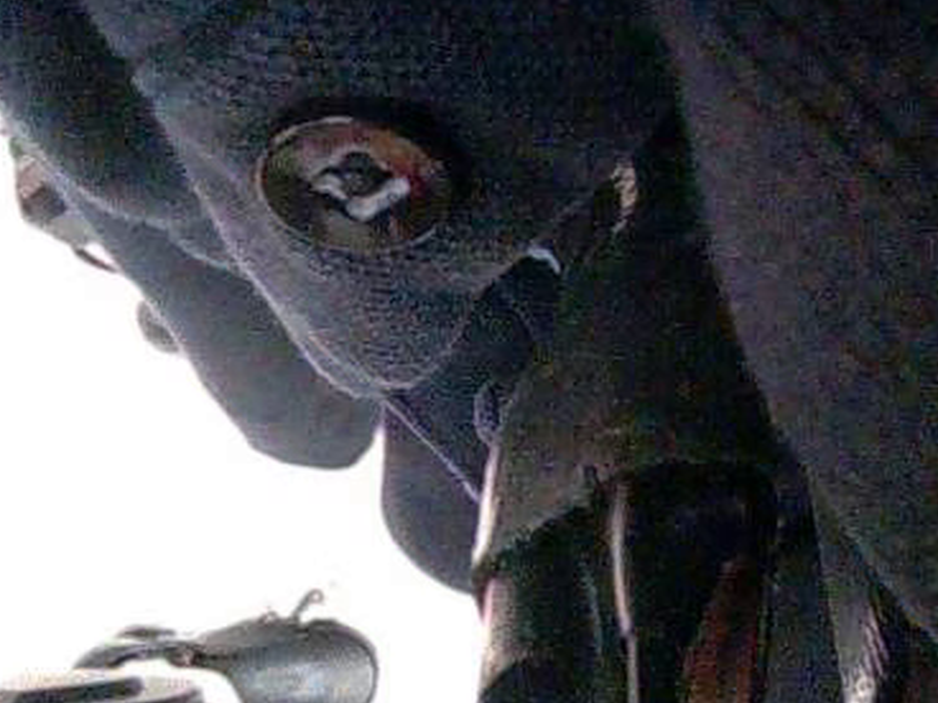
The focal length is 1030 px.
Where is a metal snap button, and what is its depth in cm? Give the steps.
Pixel: (347, 182)
Edges: (260, 158), (445, 214)
Span in pixels = √((445 - 260)² + (214 - 158)²) = 193 px
Physical span ≈ 1.2 cm
Distance from the camera = focal length × physical span / span in pixels = 1030 × 1.2 / 193 = 6.4 cm
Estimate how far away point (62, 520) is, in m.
0.618
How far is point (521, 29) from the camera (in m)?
0.061
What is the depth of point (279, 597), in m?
0.638
